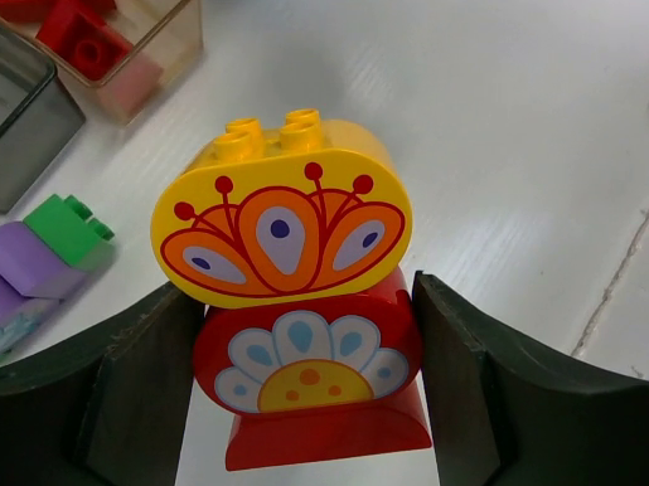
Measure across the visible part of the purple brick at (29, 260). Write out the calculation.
Actual span ~ 2.3 cm
Endpoints: (10, 284), (43, 243)
Apparent span = sqrt((43 - 10)**2 + (284 - 243)**2) = 53 px
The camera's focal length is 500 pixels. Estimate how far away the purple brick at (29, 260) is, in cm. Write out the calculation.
Distance from the camera = focal length * actual span / apparent span = 500 * 2.3 / 53 = 21.7 cm
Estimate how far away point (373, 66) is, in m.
0.33
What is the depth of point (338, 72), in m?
0.32
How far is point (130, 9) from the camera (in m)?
0.30
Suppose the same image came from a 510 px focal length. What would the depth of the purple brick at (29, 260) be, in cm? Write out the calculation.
Distance from the camera = focal length * actual span / apparent span = 510 * 2.3 / 53 = 22.1 cm
